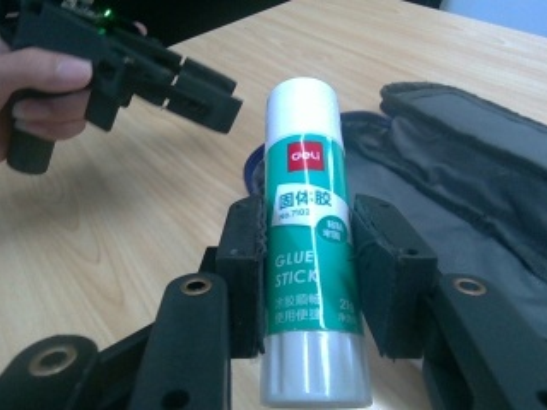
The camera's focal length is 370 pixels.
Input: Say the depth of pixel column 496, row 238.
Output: About 21.9cm.
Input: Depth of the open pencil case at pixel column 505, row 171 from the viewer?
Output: About 22.3cm.
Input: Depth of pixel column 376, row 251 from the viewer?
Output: About 7.9cm.
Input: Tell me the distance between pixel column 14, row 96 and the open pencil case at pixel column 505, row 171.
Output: About 28.6cm.
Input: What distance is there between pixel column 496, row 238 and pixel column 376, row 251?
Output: About 18.0cm.
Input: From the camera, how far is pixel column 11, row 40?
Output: About 18.8cm.
